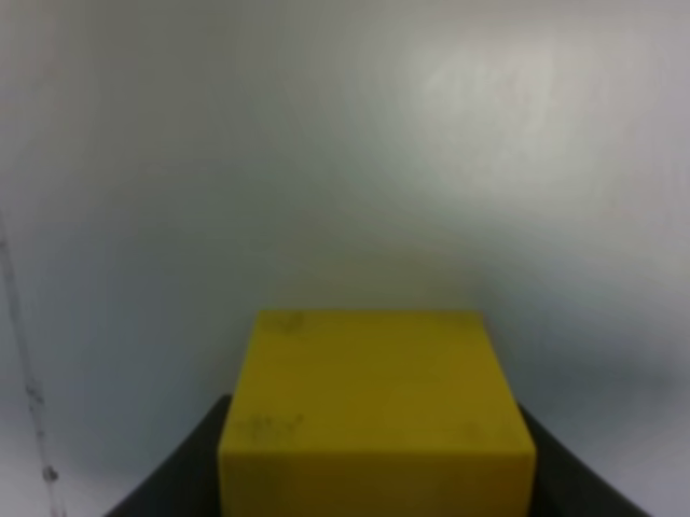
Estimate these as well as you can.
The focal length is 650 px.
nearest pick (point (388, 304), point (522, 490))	point (522, 490)
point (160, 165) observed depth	11 centimeters
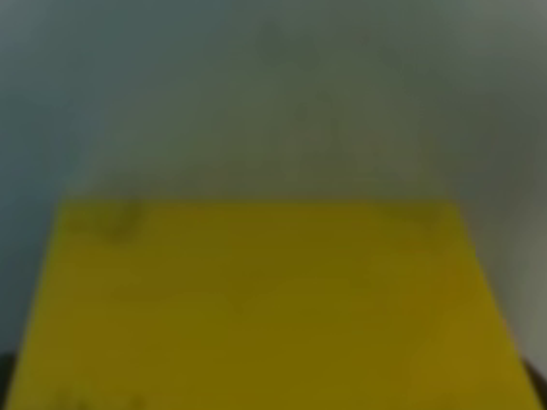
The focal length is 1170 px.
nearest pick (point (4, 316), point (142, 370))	point (142, 370)
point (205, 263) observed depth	12 centimeters
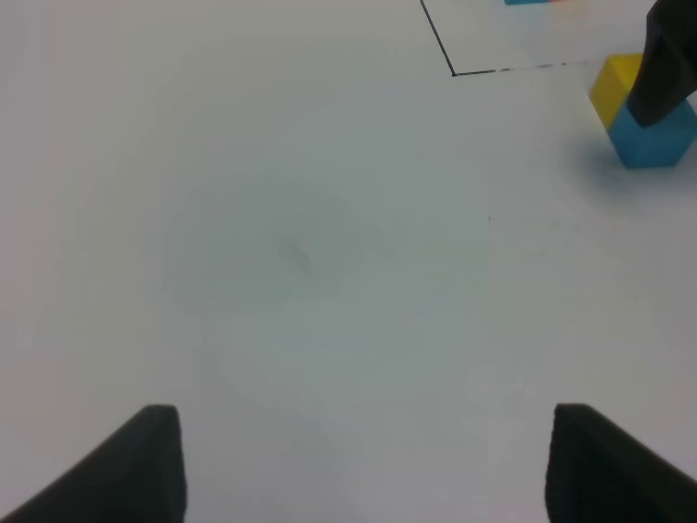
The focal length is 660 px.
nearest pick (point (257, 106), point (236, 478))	point (236, 478)
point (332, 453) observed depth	35 centimeters
